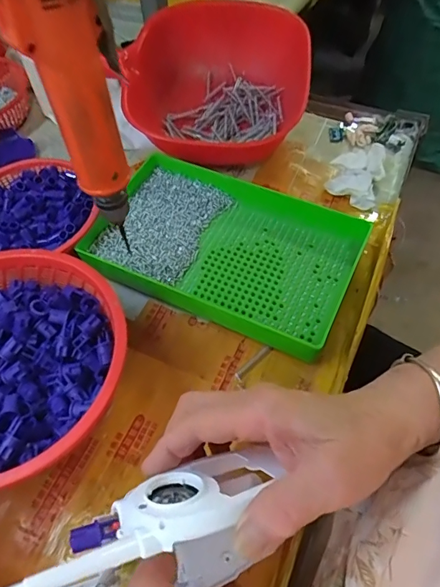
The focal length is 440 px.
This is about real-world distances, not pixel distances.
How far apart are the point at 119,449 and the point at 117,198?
0.633 feet

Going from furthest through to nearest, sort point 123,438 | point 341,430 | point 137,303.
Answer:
point 137,303 → point 123,438 → point 341,430

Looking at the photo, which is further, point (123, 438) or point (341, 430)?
point (123, 438)

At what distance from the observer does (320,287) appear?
40.8 cm

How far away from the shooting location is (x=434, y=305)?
1.25m

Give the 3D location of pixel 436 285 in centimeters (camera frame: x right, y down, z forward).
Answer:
(63.1, -2.5, 128.3)

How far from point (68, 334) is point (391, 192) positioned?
0.37 m

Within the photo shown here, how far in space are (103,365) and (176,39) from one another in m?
0.42

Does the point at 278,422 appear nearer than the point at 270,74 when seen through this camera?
Yes

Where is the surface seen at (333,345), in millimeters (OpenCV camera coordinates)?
(99, 46, 385)

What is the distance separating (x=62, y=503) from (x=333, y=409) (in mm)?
217

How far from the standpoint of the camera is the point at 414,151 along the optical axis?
51.1 cm

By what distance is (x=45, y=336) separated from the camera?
352 millimetres

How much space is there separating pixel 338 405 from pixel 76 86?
0.733 feet

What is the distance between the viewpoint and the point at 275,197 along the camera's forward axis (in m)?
0.44

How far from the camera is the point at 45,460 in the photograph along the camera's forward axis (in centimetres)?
27.6

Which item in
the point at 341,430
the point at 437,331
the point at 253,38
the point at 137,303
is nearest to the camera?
the point at 341,430

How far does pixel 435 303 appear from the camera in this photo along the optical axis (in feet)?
4.10

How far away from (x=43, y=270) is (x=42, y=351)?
0.07 metres

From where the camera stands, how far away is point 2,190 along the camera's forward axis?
17.78 inches

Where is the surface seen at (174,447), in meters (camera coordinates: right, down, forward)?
(-0.026, 0.087, 0.250)

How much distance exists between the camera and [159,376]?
375 millimetres

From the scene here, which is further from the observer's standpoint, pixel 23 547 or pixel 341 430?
pixel 23 547
